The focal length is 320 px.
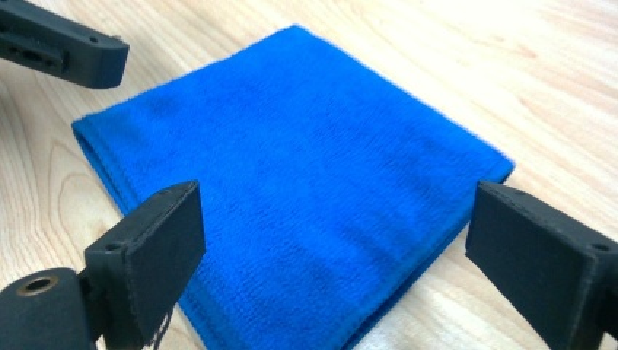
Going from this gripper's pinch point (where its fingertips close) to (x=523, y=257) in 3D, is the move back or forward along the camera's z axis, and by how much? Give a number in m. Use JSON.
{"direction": "back", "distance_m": 0.042}

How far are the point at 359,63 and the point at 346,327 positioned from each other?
0.447 feet

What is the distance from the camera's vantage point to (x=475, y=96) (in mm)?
198

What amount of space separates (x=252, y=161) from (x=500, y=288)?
111 mm

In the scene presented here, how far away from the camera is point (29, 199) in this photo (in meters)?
0.157

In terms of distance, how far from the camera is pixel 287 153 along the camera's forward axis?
0.155 meters

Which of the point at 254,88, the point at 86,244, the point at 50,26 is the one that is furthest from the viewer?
the point at 254,88

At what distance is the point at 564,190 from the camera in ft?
0.518

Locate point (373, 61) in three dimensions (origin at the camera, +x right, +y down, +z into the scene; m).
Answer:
(0.045, -0.078, 0.219)

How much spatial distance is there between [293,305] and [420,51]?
195mm

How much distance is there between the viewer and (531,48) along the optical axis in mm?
227

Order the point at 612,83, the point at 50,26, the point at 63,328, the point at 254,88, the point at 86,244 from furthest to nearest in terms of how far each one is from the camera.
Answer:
the point at 612,83 → the point at 254,88 → the point at 86,244 → the point at 50,26 → the point at 63,328

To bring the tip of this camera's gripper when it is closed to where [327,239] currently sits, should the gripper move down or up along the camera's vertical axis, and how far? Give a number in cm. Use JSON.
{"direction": "down", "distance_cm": 2.0}

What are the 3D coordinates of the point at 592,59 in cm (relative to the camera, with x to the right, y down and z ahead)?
(19.8, -8.0, 21.9)

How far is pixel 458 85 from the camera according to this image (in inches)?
8.05

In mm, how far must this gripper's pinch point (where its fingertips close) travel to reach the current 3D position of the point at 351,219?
26

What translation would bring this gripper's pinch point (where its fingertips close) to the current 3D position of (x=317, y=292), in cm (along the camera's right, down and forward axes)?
(-0.6, 3.7, 0.5)

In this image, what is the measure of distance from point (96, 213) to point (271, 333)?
10.5 cm

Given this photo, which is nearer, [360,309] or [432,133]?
[360,309]

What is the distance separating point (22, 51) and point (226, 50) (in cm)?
13.4

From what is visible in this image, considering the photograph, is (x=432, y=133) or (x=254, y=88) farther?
(x=254, y=88)

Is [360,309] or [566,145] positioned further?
[566,145]

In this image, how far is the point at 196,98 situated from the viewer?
165 mm

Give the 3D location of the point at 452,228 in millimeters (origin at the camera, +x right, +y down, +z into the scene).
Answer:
(57, 21, 124)

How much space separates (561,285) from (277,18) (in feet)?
0.830

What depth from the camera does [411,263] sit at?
0.395 ft

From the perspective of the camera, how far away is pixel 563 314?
0.201ft
